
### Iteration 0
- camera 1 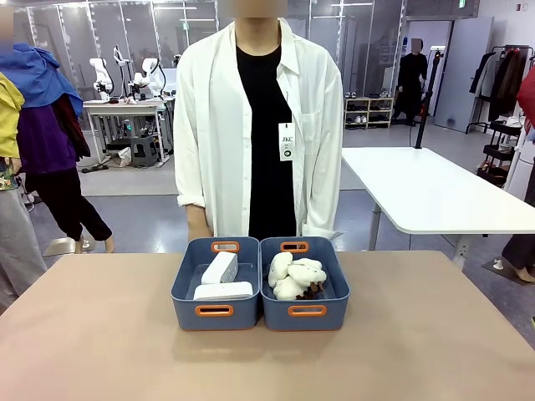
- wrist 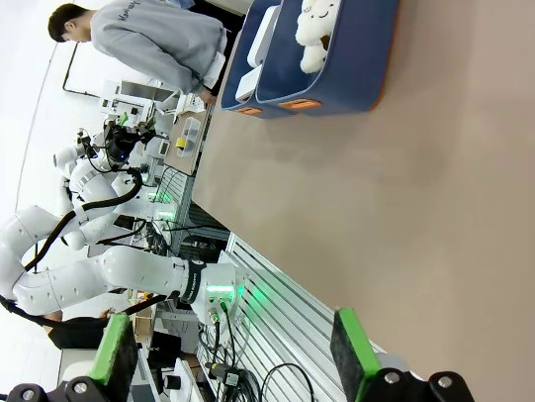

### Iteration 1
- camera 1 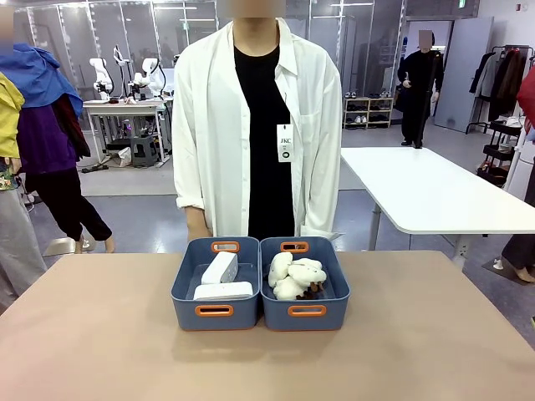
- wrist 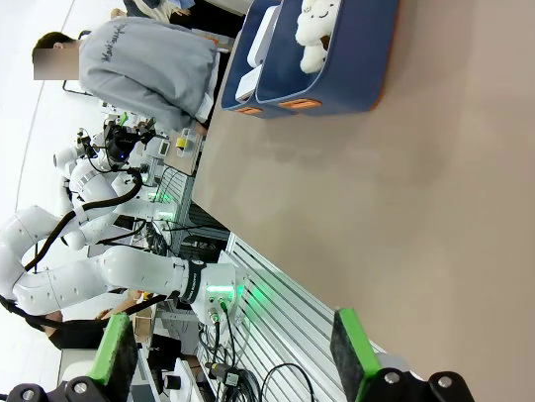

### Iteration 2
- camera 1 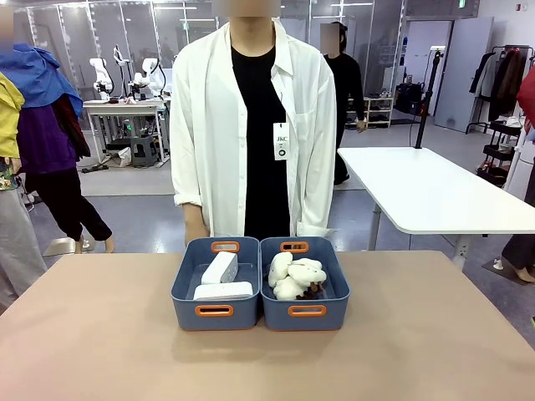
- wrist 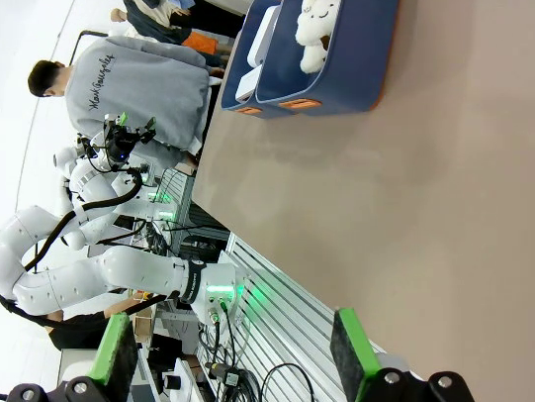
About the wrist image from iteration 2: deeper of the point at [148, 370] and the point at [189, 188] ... The point at [189, 188].
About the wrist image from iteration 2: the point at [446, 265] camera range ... 30.2 cm.
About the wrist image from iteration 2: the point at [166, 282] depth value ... 94.2 cm.
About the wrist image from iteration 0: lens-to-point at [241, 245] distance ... 108.9 cm.
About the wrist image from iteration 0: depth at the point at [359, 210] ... 43.4 cm.
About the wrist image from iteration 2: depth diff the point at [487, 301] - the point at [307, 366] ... -41.7 cm.
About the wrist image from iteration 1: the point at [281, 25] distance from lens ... 55.5 cm.
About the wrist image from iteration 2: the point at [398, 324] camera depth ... 33.5 cm.
